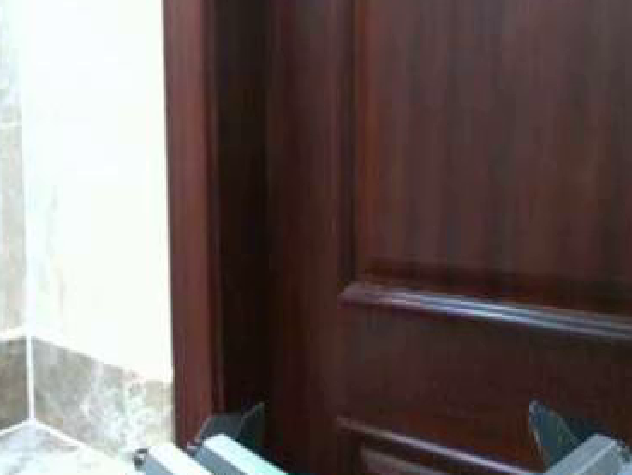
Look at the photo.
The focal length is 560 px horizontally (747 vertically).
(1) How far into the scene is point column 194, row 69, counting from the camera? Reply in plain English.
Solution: About 72.3 cm from the camera.
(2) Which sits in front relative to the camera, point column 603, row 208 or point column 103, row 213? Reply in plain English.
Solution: point column 603, row 208
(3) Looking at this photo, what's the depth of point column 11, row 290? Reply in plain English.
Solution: It's about 99.6 cm away.
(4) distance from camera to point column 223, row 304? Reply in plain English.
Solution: Roughly 75.5 cm.
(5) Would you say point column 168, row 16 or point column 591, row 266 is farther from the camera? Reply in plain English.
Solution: It's point column 168, row 16.
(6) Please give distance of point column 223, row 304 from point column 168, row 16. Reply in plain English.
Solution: 28.8 cm or so.
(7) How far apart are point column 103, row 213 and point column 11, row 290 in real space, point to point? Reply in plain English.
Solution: Around 23.6 cm, point to point.
